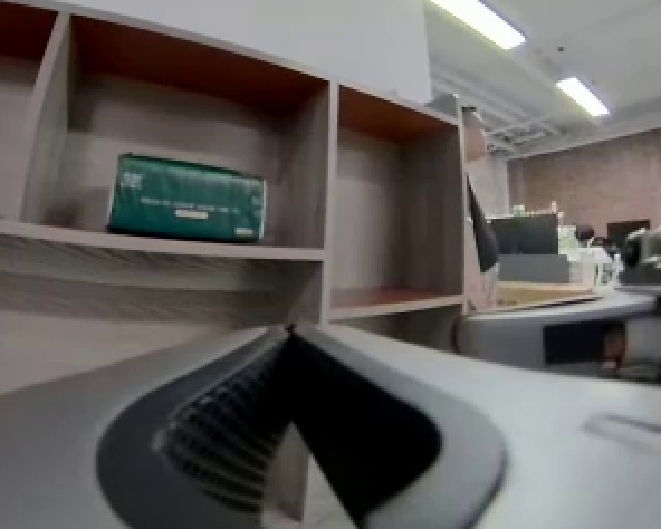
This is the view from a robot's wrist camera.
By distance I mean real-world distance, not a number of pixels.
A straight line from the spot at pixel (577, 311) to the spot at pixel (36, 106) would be 0.400 metres long.
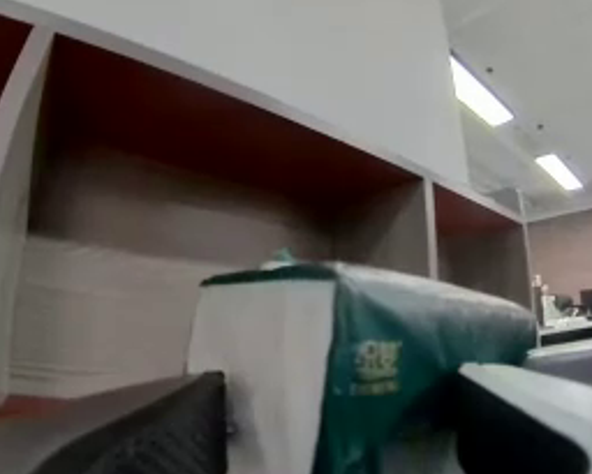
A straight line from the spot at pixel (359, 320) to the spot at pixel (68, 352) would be 0.251 metres long.
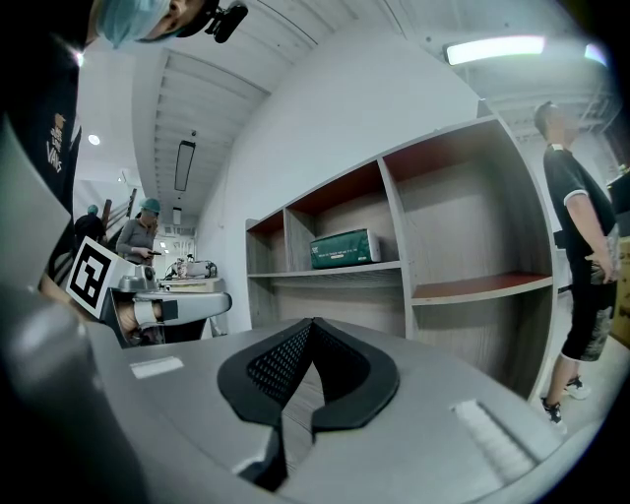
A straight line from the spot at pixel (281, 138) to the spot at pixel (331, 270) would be 0.865 metres long.
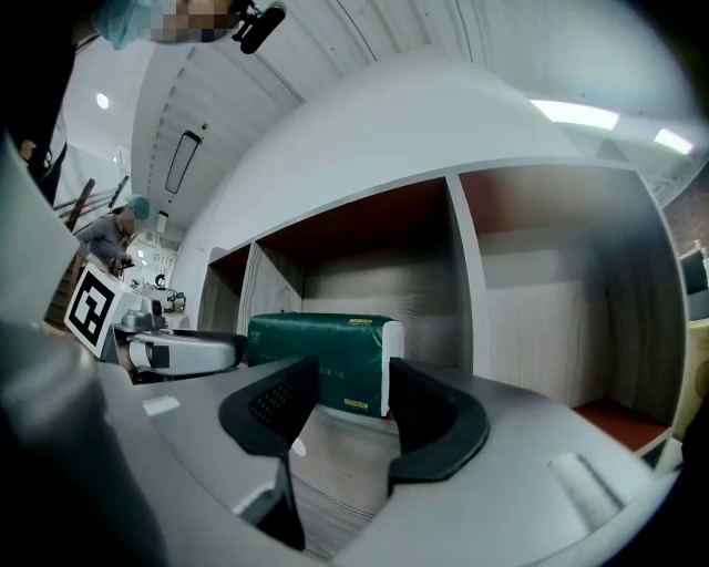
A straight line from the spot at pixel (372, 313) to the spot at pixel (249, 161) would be 1.551 metres long.
